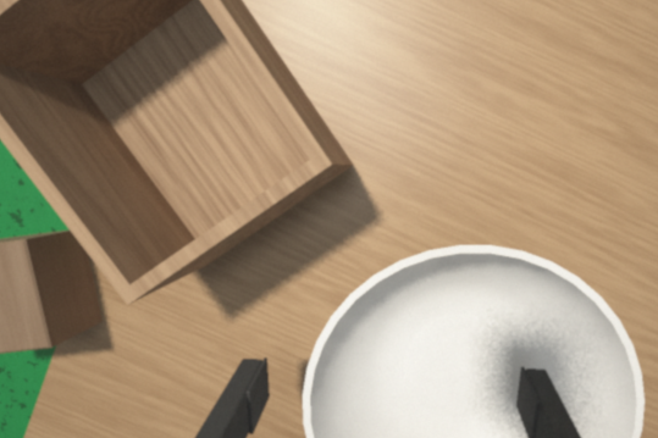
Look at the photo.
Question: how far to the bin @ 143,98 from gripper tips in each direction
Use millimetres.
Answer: Left 116 mm, then up 106 mm, then forward 62 mm

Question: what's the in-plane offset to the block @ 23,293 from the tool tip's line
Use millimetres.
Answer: Left 155 mm, then up 28 mm

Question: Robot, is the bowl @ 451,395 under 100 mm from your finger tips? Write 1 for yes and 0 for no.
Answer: 1

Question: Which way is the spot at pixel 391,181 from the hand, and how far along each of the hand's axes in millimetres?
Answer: Left 2 mm, then up 68 mm, then forward 58 mm

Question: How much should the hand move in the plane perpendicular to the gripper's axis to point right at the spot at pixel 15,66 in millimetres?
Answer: Left 144 mm, then up 118 mm

